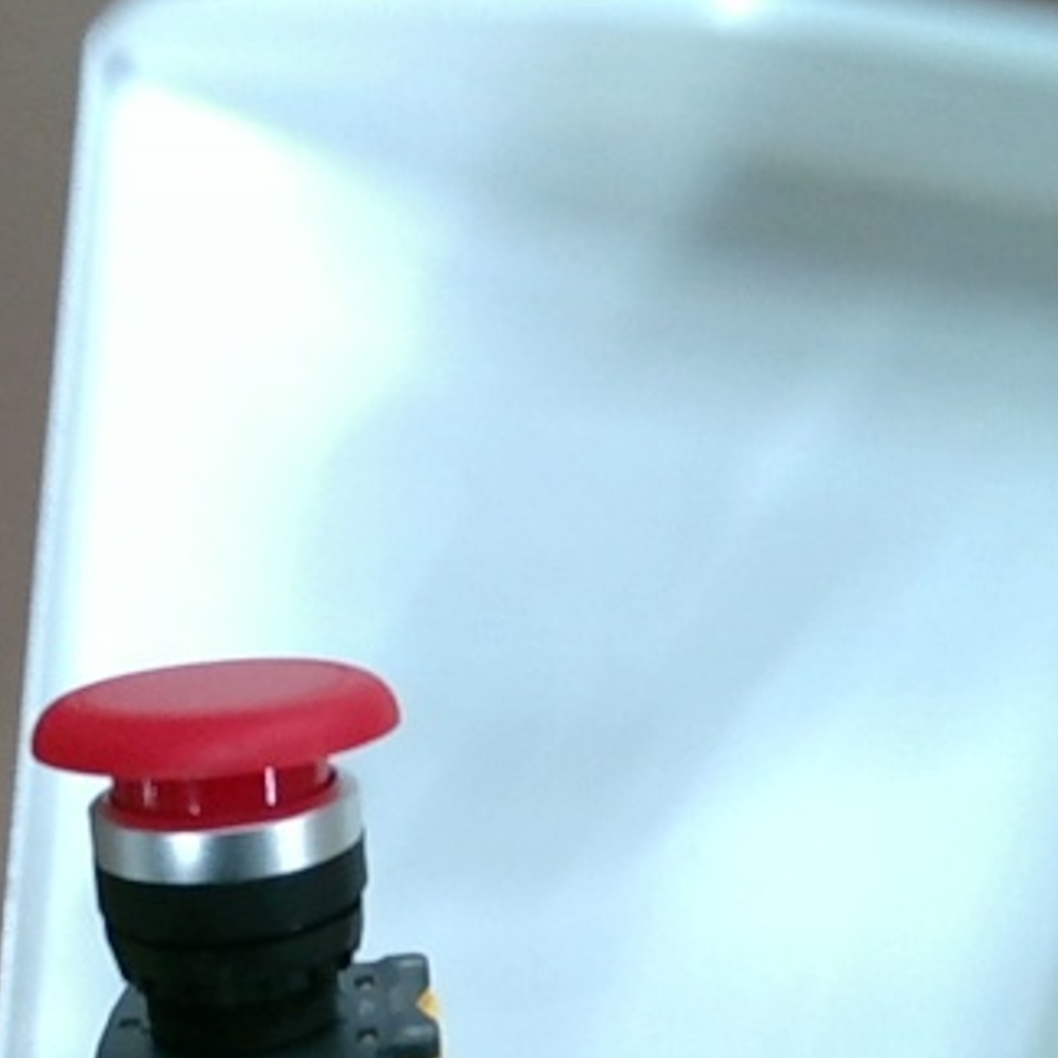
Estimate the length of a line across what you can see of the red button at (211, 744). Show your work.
True span ≈ 3.9 cm
Edges: (44, 761), (393, 726)
Span in the image = √((393 − 44)² + (761 − 726)²) = 351 px
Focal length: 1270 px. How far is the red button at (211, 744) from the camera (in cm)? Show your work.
Distance from the camera = focal length × true span ÷ span in the image = 1270 × 3.9 ÷ 351 = 14.1 cm
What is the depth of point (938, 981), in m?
0.343
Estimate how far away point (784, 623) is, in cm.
32.8
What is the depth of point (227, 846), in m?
0.133
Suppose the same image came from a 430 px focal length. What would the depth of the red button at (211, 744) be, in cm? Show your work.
Distance from the camera = focal length × true span ÷ span in the image = 430 × 3.9 ÷ 351 = 4.8 cm
